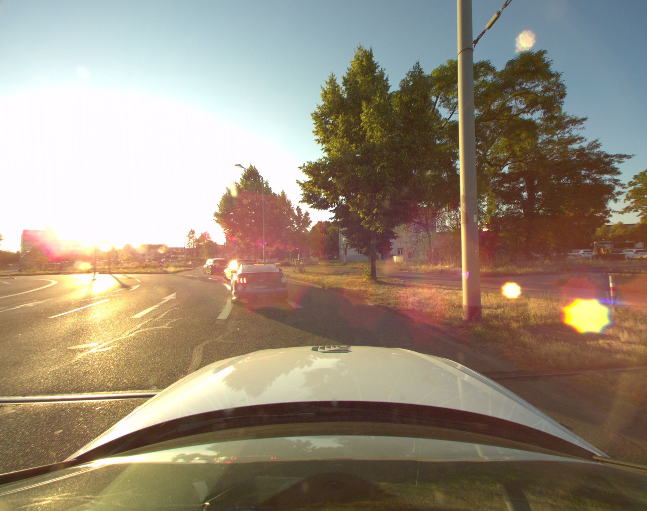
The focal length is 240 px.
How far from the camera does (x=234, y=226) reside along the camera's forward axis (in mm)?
26509

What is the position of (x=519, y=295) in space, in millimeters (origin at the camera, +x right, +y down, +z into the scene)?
(5888, 1245, 7454)

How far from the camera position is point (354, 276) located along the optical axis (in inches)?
614

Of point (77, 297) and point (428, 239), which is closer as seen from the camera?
point (77, 297)

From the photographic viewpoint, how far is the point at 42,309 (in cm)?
687

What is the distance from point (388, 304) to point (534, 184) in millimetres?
21227

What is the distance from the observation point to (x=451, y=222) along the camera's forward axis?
2712 centimetres

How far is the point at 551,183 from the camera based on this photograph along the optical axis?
18.4m

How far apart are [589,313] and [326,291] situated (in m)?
7.50

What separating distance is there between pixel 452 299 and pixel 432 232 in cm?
2255

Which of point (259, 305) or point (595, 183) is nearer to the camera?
point (259, 305)

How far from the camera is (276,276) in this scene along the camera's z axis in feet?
25.6

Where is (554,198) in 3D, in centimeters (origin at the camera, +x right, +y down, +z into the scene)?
(1725, -419, 1843)

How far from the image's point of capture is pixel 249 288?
743 cm

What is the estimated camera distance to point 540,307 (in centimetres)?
547

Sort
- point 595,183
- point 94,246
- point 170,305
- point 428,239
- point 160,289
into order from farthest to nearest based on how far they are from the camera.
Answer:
point 94,246, point 428,239, point 595,183, point 160,289, point 170,305

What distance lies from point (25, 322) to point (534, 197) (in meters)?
29.3

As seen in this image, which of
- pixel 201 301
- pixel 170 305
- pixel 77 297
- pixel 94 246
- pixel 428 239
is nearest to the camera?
pixel 170 305

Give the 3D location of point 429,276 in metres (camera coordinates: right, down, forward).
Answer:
(6.04, 1.30, 14.32)

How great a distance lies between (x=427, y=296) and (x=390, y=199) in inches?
161

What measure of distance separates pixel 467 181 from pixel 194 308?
756 centimetres

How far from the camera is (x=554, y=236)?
19.3 m
